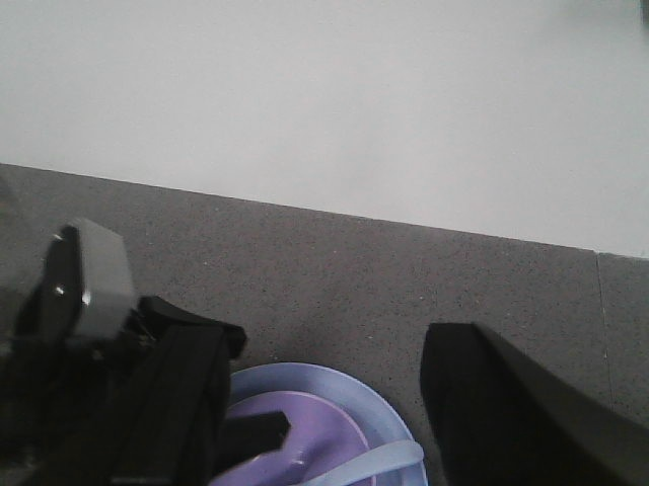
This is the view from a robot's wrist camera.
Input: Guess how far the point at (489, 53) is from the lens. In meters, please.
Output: about 0.522 m
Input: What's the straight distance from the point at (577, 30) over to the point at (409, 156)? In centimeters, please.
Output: about 21.9 cm
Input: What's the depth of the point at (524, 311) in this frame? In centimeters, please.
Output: about 52.6 cm
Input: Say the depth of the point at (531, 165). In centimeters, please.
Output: about 57.0 cm
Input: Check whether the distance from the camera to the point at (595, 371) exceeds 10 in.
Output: yep
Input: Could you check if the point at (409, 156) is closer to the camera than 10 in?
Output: nope
